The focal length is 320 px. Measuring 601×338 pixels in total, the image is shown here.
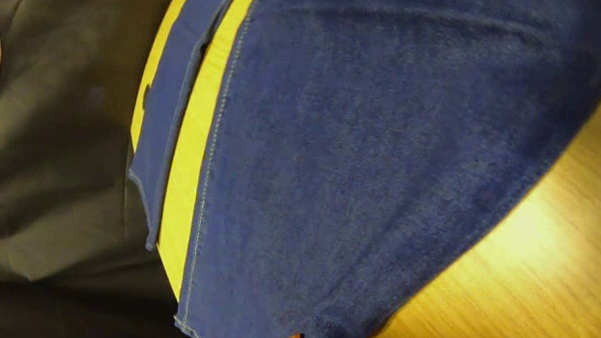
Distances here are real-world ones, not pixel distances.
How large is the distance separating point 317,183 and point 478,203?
0.07m

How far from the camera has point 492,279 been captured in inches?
2.79

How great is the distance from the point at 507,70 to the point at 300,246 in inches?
4.45

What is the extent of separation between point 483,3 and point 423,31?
0.083 ft

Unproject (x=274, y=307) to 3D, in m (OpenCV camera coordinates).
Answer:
(-0.015, 0.082, 0.147)

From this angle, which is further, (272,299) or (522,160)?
(272,299)

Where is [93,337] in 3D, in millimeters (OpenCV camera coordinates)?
(-448, 370, 446)

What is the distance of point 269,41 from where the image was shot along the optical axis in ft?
0.55

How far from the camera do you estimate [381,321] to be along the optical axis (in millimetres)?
97

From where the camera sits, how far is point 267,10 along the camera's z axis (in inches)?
6.74

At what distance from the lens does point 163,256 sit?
1.152 ft

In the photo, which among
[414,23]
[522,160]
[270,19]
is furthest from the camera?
[270,19]

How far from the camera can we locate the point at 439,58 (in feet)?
0.29

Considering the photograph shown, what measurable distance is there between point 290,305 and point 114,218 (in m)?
0.77

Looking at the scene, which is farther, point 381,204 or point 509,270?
point 381,204

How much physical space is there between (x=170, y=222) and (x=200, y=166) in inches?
4.56

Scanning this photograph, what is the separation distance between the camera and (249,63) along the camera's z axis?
18.1 cm

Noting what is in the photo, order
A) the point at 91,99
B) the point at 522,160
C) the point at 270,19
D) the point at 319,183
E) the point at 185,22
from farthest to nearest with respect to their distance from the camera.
1. the point at 91,99
2. the point at 185,22
3. the point at 270,19
4. the point at 319,183
5. the point at 522,160

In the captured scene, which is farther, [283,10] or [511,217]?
[283,10]

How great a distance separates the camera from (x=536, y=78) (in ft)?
0.20

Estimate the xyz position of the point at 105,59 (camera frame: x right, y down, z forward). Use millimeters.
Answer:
(-430, -296, 552)

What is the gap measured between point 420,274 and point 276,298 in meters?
0.09

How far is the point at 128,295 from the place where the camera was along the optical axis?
63.0cm
